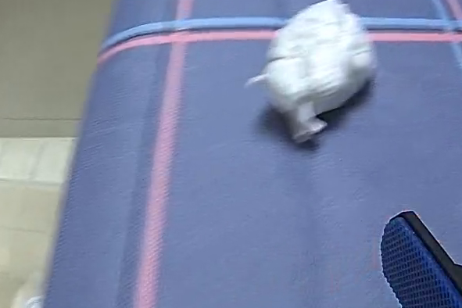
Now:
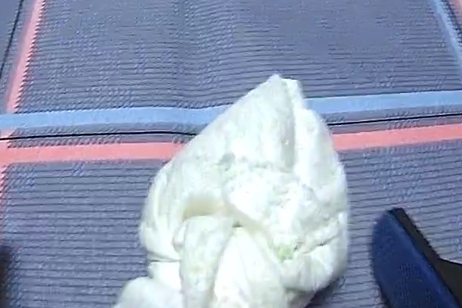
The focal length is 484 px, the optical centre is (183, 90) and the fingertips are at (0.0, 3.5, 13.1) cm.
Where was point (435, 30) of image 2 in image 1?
out of view
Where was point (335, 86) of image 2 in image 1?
[365, 12]
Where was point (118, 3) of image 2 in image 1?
out of view
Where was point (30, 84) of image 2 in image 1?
[193, 6]
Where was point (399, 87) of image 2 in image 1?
[401, 15]
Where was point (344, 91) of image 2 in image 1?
[369, 15]
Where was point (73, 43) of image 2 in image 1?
out of view
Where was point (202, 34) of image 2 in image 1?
out of view
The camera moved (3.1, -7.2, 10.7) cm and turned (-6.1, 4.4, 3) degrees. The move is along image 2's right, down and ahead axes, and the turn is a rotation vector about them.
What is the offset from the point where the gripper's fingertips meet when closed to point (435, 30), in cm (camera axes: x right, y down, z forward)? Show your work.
Match in image 1: out of view, so can't triangulate
Depth ~ 15.2 cm
Right of the camera ~ 8.9 cm
Down from the camera ~ -2.1 cm
From the fingertips = (right, down, depth) - fingertips = (8.9, -2.1, 15.2) - (0.0, 3.5, 13.1) = (8.9, -5.6, 2.1) cm
Between the fingers? no
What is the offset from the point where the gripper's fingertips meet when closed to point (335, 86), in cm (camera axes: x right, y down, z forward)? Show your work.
Match in image 1: (365, 12)
Lens distortion: large, but it has little effect on this depth
Corrected for the turn = (365, 12) rotated by (6.1, -4.4, -3) degrees = (322, -48)
Parallax in y = -48 - 86 = -134 px
Pixels from centre = -48 - 90 = -138 px
Depth = (focal length * move down - pixels from centre * move ahead) / parallax = (484 * (-7.2) - (-138) * 10.7) / (-134) = (-3484.8 - (-1476.6)) / (-134) = -2008.2 / (-134) = 15.0 cm
Right of the camera ~ 4.9 cm
Down from the camera ~ -0.1 cm
From the fingertips = (right, down, depth) - fingertips = (4.9, -0.1, 15.0) - (0.0, 3.5, 13.1) = (4.9, -3.6, 1.9) cm
Between the fingers? no
